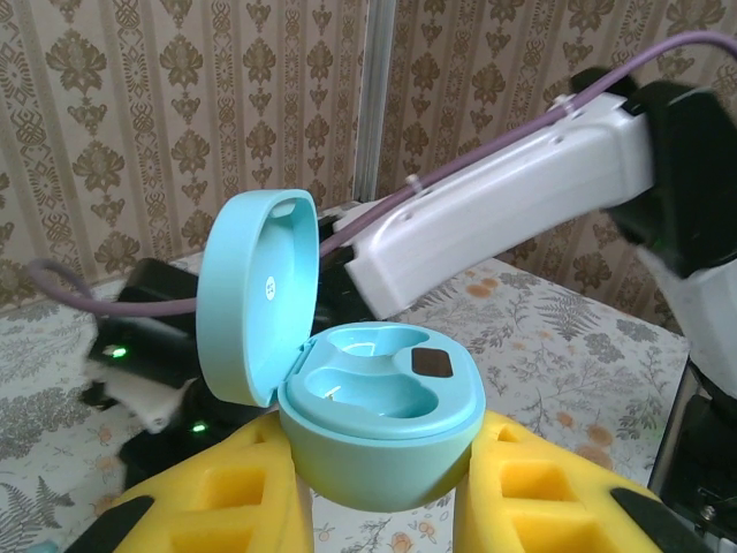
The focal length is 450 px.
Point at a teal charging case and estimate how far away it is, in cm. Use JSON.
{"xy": [382, 400], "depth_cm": 8.6}
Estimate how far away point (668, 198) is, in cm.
25.6
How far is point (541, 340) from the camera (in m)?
0.649
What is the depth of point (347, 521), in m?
0.391
